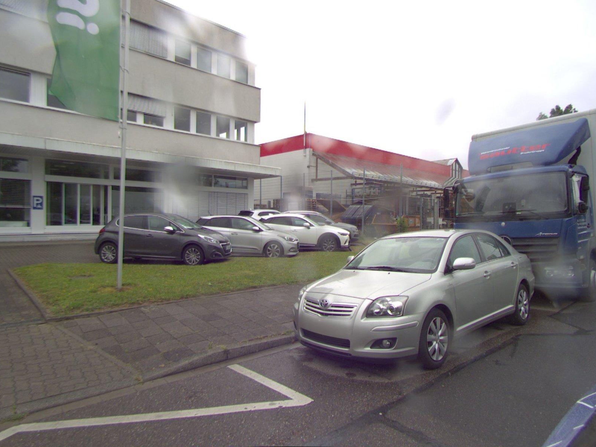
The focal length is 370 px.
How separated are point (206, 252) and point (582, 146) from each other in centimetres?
901

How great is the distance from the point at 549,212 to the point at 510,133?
232 centimetres

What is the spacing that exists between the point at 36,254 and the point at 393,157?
39.5 m

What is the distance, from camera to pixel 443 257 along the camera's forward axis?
14.7ft

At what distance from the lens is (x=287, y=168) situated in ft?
122

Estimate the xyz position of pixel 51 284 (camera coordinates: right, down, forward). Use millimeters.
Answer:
(-4789, 1142, 7096)

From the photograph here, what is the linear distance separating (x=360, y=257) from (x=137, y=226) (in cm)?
748

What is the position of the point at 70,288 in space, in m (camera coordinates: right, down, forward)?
(-4.09, 1.12, 6.57)

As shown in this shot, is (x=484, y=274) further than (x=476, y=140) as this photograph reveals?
No

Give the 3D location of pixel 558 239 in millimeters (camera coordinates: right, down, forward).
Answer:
(4634, 274, 6673)

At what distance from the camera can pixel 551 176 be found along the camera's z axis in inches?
315

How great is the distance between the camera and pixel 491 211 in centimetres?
754

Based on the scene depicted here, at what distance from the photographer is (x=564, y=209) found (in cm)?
667

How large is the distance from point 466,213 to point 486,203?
132 cm

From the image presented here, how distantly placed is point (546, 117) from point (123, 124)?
348 inches

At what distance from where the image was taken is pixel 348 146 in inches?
1532

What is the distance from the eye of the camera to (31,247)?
1416cm

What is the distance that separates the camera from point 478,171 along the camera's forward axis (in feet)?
27.5

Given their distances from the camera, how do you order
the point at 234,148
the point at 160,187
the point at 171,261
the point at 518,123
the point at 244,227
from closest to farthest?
1. the point at 518,123
2. the point at 171,261
3. the point at 244,227
4. the point at 160,187
5. the point at 234,148

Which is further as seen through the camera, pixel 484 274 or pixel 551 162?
pixel 551 162

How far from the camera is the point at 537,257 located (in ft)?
22.6

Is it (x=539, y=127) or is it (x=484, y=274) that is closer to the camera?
(x=484, y=274)

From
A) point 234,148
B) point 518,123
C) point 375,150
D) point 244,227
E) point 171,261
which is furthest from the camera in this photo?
point 375,150
